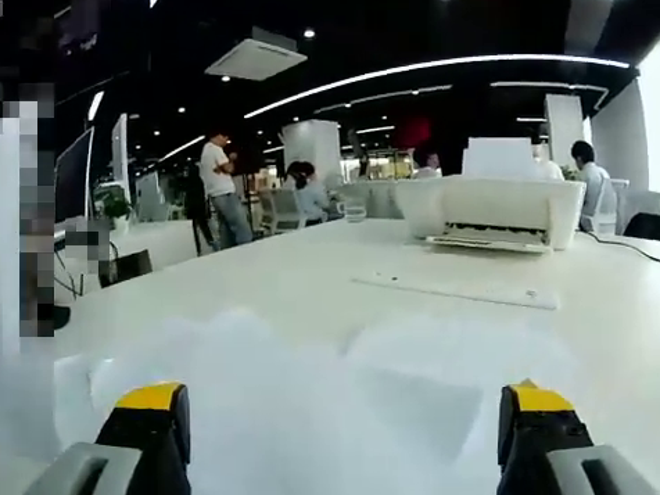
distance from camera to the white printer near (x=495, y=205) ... 55.5 centimetres
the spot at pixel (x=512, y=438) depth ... 6.1 centimetres
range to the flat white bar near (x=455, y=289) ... 35.7 centimetres
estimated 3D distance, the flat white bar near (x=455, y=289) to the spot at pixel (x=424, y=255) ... 18.1 centimetres
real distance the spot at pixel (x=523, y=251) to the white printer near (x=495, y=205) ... 12.1 centimetres
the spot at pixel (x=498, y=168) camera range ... 74.2 centimetres
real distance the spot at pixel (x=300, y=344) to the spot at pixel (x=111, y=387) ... 19.4 centimetres
